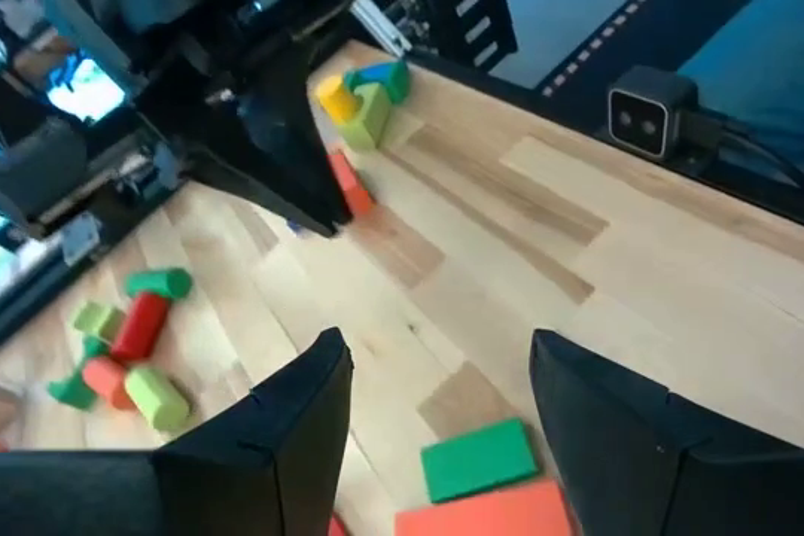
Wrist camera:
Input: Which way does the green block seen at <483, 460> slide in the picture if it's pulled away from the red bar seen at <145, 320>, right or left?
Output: right
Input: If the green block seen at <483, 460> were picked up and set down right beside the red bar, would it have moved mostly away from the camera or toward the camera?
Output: away from the camera
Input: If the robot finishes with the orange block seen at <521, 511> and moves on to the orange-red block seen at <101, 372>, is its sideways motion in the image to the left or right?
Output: left
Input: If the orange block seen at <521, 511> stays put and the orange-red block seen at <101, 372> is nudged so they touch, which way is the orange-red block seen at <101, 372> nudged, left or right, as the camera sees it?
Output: right
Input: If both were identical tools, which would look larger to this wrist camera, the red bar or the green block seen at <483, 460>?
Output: the green block
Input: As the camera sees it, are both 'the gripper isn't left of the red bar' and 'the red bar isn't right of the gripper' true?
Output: yes
